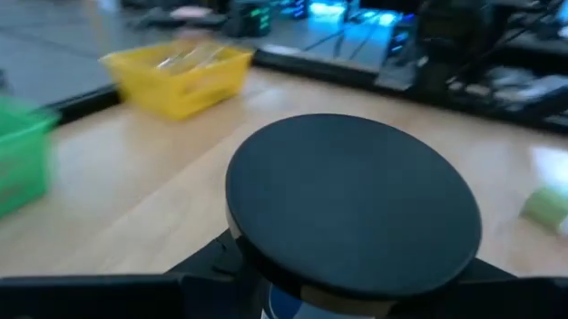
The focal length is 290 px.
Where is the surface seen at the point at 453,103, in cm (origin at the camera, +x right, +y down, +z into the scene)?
(25.0, -8.2, 42.9)

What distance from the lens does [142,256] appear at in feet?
0.607

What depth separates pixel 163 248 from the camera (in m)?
0.192

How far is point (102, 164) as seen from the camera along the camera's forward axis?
26.2 centimetres

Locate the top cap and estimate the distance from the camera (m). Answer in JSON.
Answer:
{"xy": [348, 204], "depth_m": 0.067}

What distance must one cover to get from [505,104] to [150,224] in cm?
48.1

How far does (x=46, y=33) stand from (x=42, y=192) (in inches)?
152.05

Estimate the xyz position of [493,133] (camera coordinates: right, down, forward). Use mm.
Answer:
(277, -34, 382)

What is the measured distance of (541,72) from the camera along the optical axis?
2.136 feet

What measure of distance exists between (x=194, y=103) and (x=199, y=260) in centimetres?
31.3

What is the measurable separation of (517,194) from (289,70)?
376mm

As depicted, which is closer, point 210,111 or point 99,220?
point 99,220

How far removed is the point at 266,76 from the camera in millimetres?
505

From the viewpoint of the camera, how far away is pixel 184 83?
1.053 ft

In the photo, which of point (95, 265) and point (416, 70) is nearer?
point (95, 265)

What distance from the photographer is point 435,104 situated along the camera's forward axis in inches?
17.33

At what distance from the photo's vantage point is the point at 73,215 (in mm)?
210

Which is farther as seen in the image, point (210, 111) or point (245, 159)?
point (210, 111)
